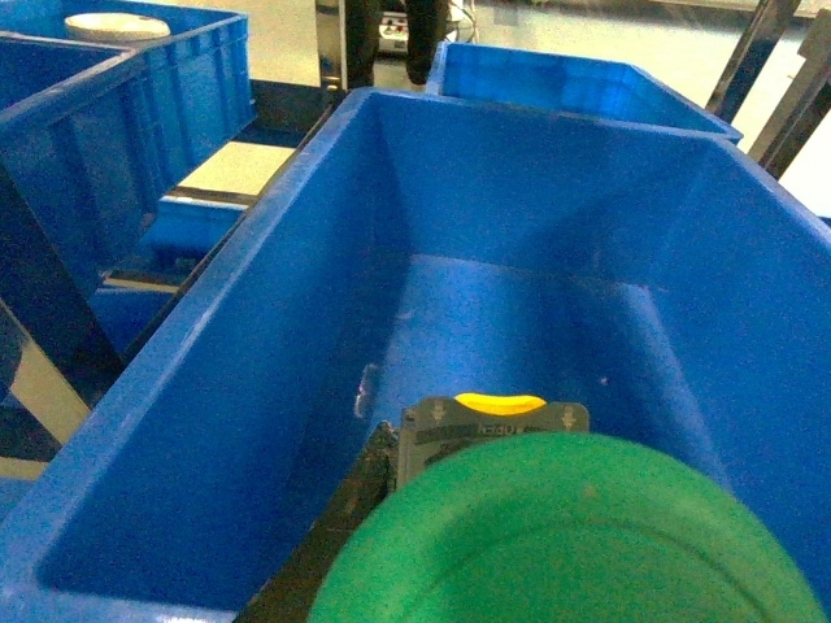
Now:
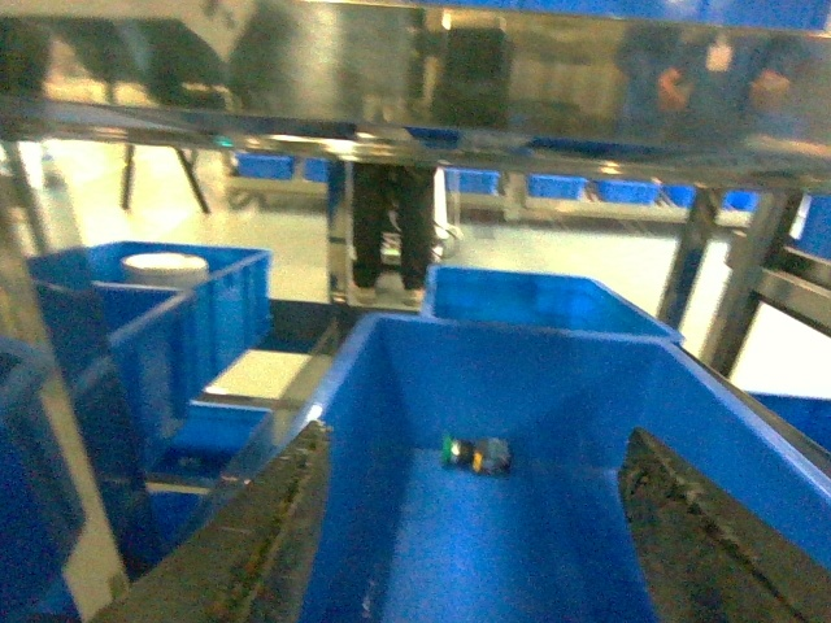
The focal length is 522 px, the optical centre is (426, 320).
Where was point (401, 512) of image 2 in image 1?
[396, 319]
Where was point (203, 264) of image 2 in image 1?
[163, 28]
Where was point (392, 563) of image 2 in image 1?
[384, 371]
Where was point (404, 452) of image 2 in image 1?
[402, 257]
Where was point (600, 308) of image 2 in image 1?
[639, 100]
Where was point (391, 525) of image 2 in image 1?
[384, 332]
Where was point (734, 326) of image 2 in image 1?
[792, 128]
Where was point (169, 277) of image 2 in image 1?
[121, 40]
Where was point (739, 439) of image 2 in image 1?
[801, 251]
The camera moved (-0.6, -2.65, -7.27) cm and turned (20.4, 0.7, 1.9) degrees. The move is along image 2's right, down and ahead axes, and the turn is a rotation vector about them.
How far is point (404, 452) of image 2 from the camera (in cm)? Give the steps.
Match in image 1: (402, 257)
Lens distortion: small
With the camera's turn undone = (402, 257) rotated by (-20.4, -0.7, -1.9) degrees = (396, 446)
Shift in x = 396 - 404 = -8 px, too small to triangulate
Estimated depth ~ 61.9 cm
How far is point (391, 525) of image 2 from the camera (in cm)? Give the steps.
Match in image 1: (384, 332)
Lens distortion: small
With the camera's turn undone = (384, 332) rotated by (-20.4, -0.7, -1.9) degrees = (378, 530)
Shift in x = 378 - 391 = -13 px
Pixels from centre = 378 - 426 = -48 px
Depth = (focal length * move right - pixels from centre * move ahead) / shift = (522 * (-0.6) - (-48) * (-7.27)) / (-13) = (-313.2 - 348.96) / (-13) = -662.16 / (-13) = 50.9 cm
